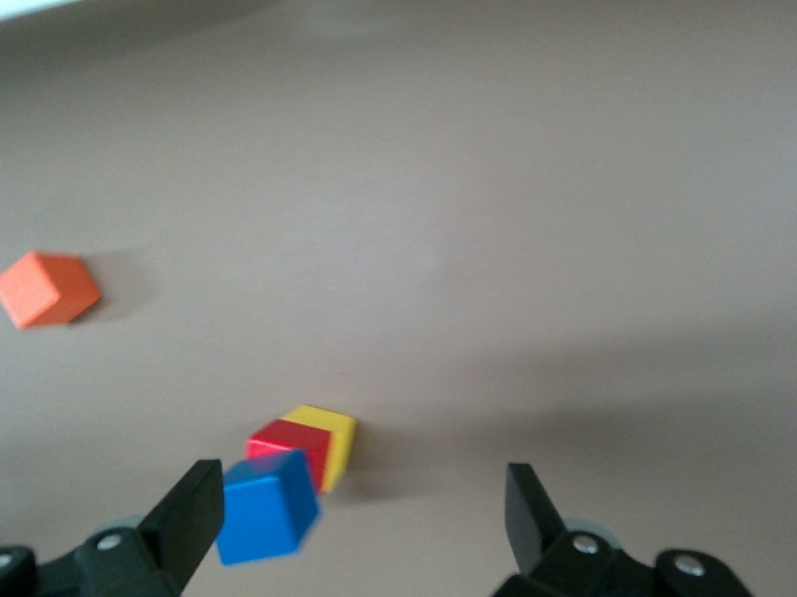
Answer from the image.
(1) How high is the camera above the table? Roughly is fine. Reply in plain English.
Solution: The camera is 40 cm above the table.
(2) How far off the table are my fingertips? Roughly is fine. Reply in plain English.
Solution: To bring its tips level with the table, the hand must descend 24 cm.
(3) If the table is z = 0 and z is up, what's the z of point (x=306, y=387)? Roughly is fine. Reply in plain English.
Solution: Measured up from the table, point (x=306, y=387) is at 0 cm.
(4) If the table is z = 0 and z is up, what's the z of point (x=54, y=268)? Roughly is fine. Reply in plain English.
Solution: Point (x=54, y=268) is 4 cm above the table.
